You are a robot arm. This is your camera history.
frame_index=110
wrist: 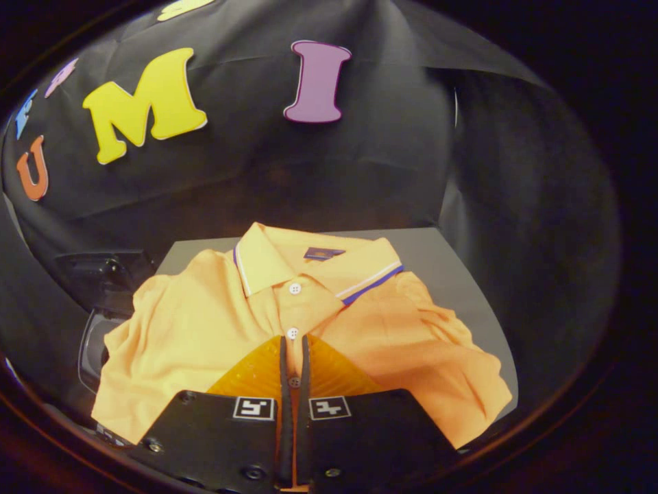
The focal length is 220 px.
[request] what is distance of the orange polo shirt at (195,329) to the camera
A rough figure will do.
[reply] 0.13 metres
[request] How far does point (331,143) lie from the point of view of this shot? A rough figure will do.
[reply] 0.52 metres
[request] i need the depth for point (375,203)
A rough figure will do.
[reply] 0.65 metres
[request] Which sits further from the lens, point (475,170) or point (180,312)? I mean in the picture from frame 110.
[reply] Point (475,170)
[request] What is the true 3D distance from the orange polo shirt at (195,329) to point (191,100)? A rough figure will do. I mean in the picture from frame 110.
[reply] 0.56 metres
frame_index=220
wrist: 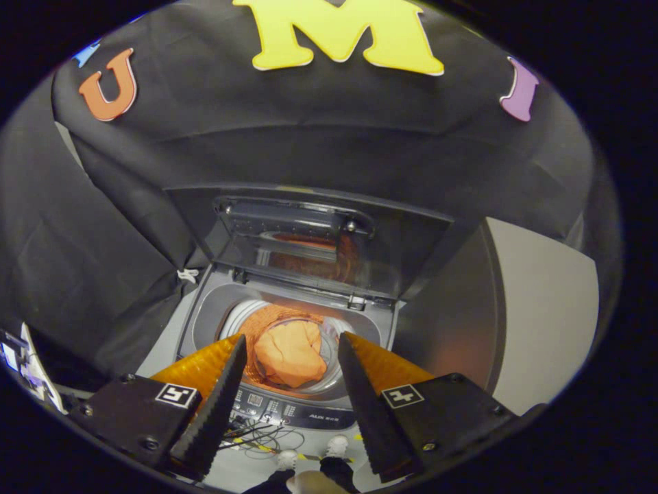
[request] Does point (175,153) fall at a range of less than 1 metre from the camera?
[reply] Yes
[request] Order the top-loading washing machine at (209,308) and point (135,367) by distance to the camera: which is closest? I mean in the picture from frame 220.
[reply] The top-loading washing machine at (209,308)
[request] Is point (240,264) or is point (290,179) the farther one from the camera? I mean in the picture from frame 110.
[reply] Point (290,179)
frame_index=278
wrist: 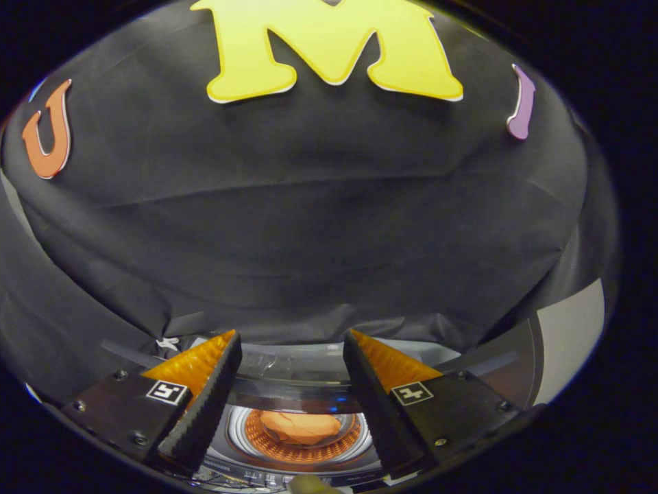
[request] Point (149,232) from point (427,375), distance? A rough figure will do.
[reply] 0.57 metres
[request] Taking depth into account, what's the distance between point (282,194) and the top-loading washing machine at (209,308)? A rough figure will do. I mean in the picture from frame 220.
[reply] 0.29 metres
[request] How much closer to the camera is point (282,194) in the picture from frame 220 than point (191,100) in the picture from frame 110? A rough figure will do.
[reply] 0.12 metres
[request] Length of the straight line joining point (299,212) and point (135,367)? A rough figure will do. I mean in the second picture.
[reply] 1.81 metres
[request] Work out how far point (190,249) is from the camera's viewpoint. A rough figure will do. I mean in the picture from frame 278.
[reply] 0.45 metres
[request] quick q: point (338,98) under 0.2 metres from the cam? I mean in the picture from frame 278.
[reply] No
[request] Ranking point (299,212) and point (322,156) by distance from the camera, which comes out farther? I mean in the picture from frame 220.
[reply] Point (322,156)
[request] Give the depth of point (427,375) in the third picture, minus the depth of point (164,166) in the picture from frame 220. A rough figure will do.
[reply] -0.44 metres
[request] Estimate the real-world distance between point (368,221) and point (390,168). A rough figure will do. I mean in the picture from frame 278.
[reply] 0.14 metres
